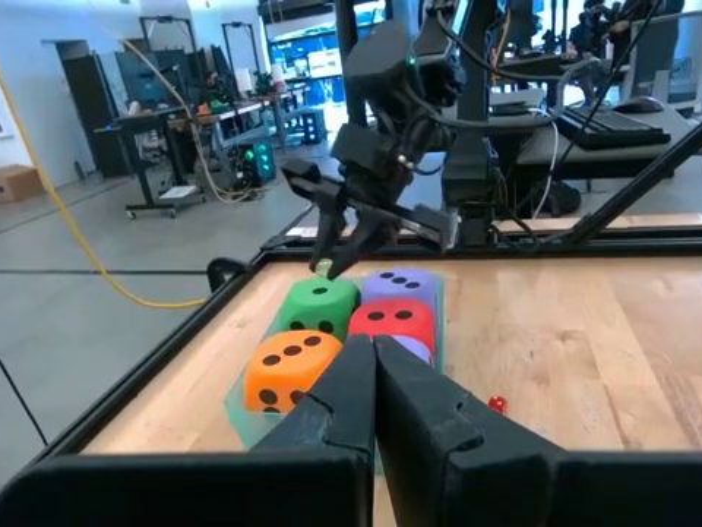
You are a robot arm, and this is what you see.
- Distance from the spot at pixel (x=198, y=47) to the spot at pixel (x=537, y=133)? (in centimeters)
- About 489.1cm
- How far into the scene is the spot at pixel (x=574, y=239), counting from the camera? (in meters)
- About 0.720m
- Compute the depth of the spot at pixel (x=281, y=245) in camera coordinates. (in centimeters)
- About 88.0cm
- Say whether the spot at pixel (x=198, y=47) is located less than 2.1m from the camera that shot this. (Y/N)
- N
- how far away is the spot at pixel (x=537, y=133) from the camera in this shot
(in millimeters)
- About 1187mm
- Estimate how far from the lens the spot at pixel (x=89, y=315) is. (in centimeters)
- About 275.6cm
